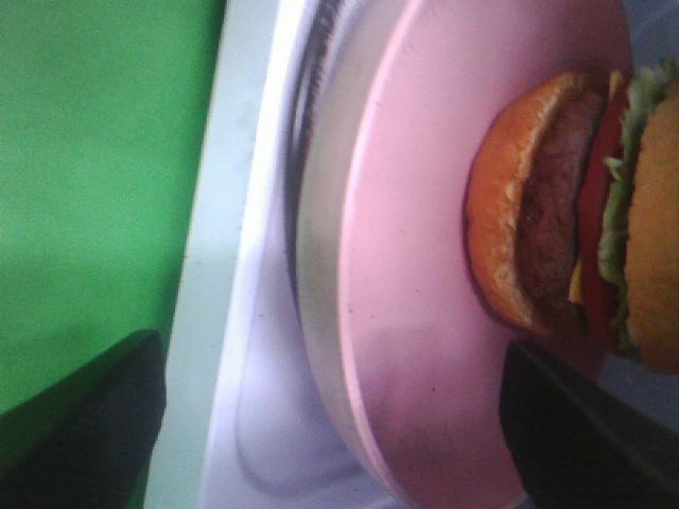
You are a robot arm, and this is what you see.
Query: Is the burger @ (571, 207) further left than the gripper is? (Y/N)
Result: N
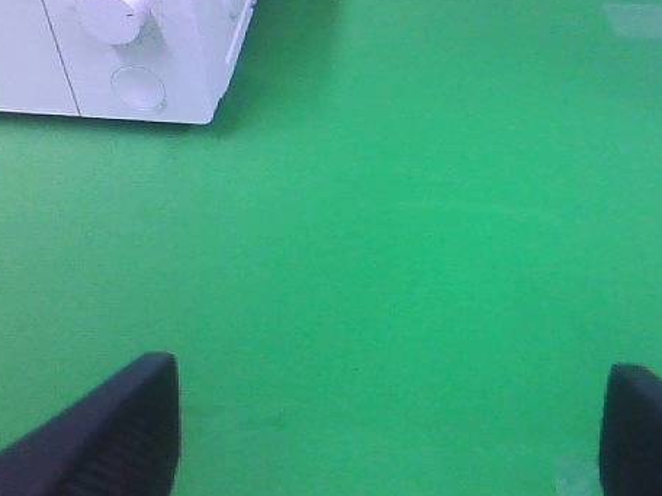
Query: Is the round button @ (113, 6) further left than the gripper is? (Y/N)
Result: Y
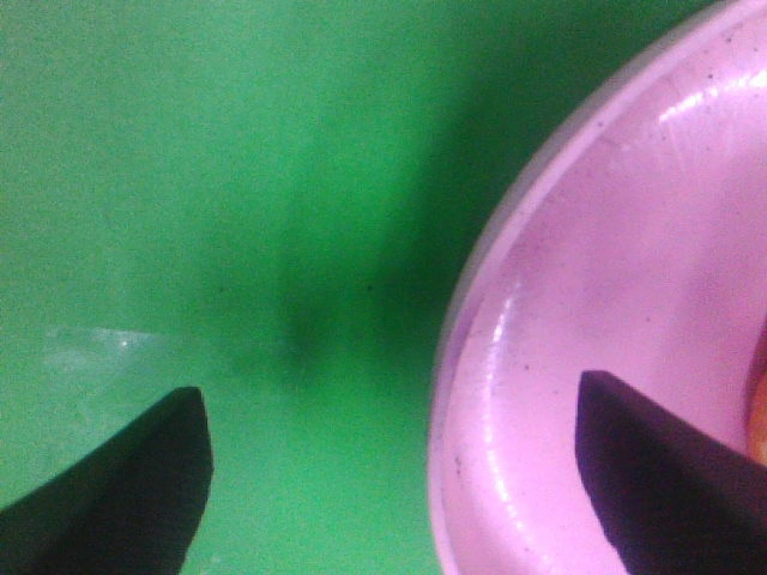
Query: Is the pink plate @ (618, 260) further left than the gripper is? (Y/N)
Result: N
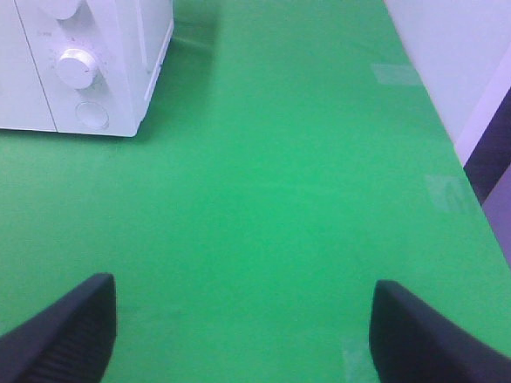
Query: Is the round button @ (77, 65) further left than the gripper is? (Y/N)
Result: Y
